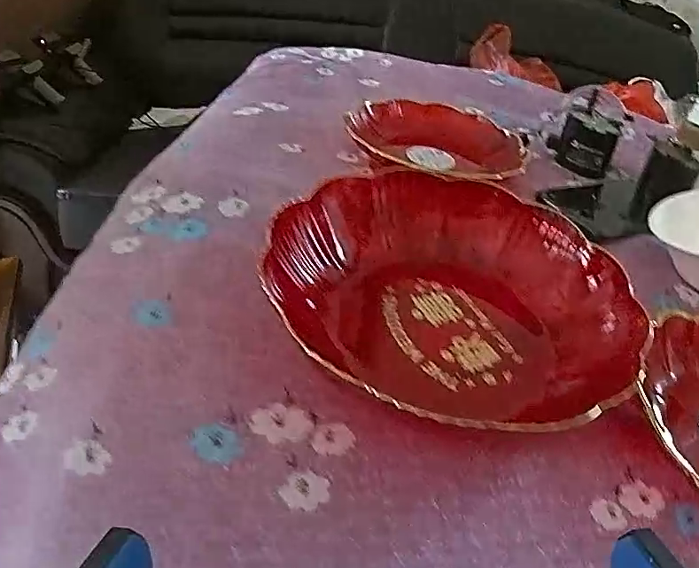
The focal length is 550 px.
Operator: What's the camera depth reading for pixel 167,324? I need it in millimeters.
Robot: Roughly 272 mm.
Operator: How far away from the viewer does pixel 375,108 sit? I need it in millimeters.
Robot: Roughly 501 mm.
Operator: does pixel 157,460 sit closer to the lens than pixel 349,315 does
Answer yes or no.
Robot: Yes.
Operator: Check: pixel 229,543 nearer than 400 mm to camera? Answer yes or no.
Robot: Yes.
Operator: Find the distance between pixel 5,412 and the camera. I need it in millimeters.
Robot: Roughly 218 mm.
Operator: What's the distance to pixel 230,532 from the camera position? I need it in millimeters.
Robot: Roughly 190 mm.
